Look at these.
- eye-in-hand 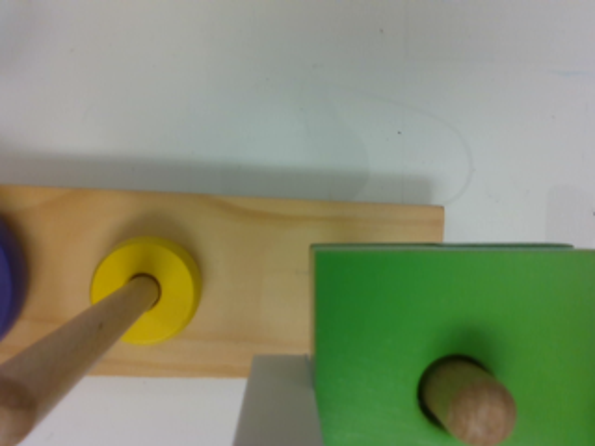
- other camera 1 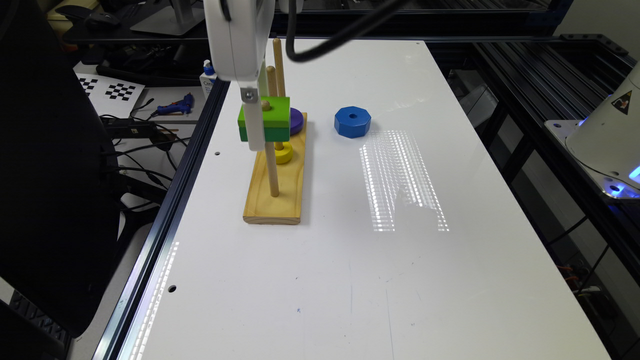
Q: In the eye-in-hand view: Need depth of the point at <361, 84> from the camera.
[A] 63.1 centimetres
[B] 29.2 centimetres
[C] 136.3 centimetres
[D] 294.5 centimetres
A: B
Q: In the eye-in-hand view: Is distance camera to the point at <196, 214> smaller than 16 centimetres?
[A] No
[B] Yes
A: A
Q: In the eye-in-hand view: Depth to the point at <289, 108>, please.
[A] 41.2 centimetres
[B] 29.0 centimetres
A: B
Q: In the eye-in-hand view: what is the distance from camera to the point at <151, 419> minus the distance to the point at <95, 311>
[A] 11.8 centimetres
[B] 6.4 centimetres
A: A
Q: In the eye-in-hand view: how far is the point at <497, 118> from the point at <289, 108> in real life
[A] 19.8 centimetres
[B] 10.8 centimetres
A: B
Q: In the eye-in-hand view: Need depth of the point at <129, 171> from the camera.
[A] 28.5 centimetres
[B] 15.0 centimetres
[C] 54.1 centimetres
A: A
